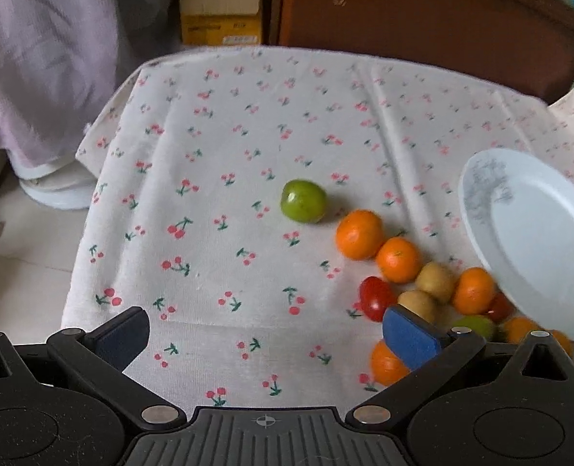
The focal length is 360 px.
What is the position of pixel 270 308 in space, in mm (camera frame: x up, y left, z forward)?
(-44, 10, 207)

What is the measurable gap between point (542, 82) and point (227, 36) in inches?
18.99

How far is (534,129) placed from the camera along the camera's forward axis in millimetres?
366

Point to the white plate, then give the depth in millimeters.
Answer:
(542, 245), 256 millimeters

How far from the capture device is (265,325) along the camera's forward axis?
0.201 meters

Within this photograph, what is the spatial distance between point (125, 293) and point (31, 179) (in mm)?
528

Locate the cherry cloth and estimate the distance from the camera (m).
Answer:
(217, 158), 0.272 m

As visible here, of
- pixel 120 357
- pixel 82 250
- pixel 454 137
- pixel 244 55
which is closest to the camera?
pixel 120 357

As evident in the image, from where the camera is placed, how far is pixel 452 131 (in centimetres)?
33.1

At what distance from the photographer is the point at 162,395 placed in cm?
16.9

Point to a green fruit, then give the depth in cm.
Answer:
(303,201), 22.9 cm

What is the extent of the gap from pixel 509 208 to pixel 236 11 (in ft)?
1.444

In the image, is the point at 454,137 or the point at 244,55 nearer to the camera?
the point at 454,137

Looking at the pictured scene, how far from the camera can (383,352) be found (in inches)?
7.10

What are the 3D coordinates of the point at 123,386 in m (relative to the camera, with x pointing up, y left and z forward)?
(-0.034, 0.035, 0.068)

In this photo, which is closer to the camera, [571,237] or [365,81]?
[571,237]

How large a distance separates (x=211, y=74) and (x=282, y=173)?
0.153 metres

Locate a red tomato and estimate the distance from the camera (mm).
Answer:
(376, 298), 203 mm

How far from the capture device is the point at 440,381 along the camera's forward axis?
0.235 ft

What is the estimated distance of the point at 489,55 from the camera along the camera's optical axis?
37.2 cm

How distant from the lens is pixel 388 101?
0.340 metres
